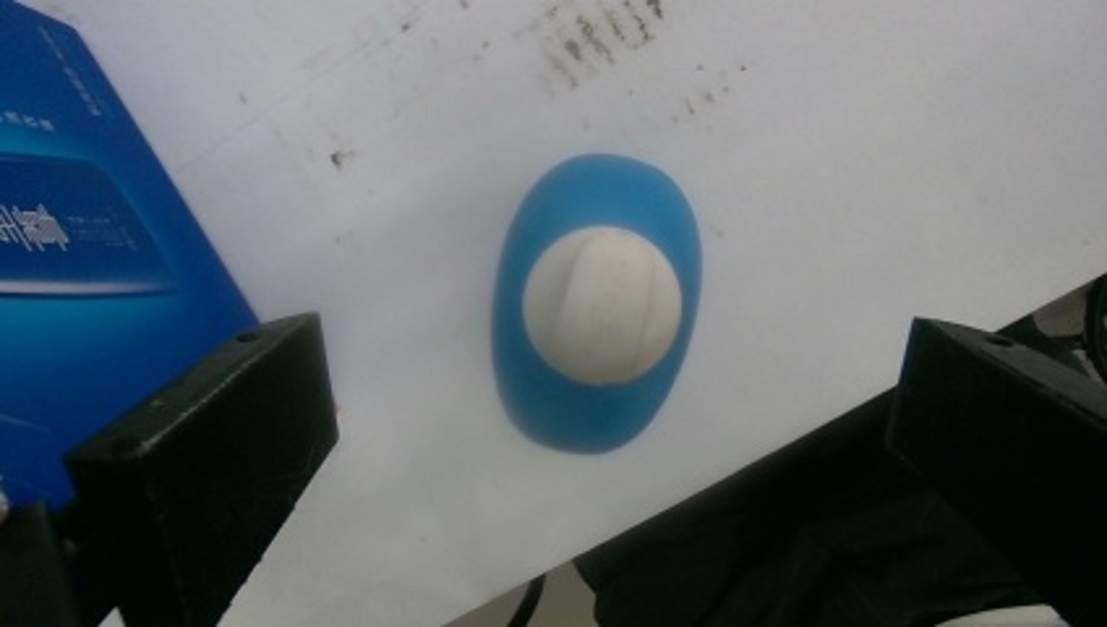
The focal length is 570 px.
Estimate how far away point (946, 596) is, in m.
0.39
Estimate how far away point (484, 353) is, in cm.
31.2
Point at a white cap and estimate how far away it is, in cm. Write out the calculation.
Location: (601, 304)
Edge pixels: (546, 361), (658, 248)
Apparent size = √((658 − 546)² + (361 − 248)²) = 159 px
Actual size ≈ 3.3 cm
Distance from the camera = focal length × actual size ÷ apparent size = 570 × 3.3 ÷ 159 = 11.8 cm
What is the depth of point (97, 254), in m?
0.23
